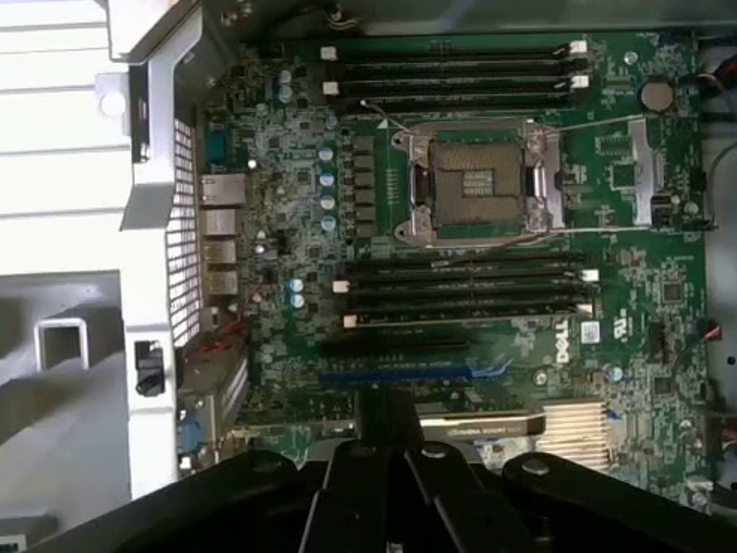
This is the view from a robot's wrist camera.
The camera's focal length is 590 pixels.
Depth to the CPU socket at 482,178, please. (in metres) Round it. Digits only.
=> 0.36
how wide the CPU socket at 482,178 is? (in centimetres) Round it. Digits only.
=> 9
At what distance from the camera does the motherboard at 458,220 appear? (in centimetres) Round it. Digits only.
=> 36
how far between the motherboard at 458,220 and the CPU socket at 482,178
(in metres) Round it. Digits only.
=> 0.03
